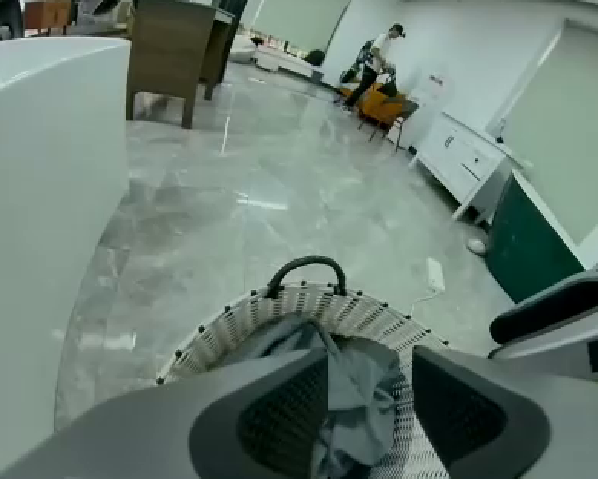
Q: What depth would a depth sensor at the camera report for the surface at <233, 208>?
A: 1.0 m
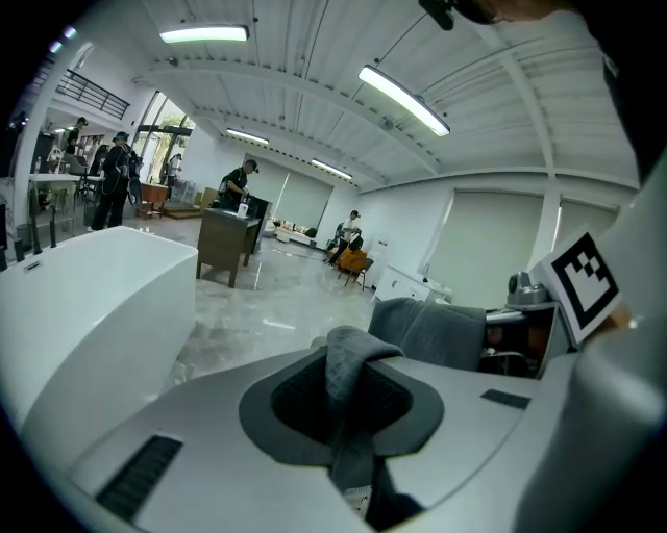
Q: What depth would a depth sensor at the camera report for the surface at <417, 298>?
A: 2.0 m
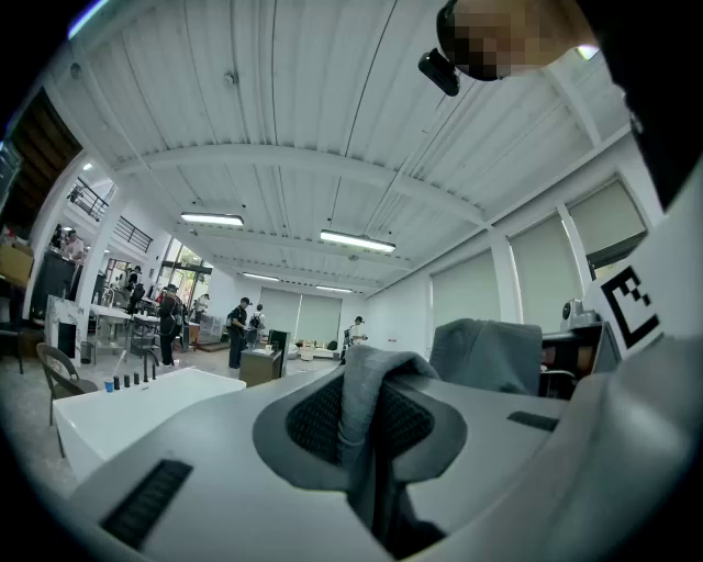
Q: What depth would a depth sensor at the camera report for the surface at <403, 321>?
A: 4.0 m
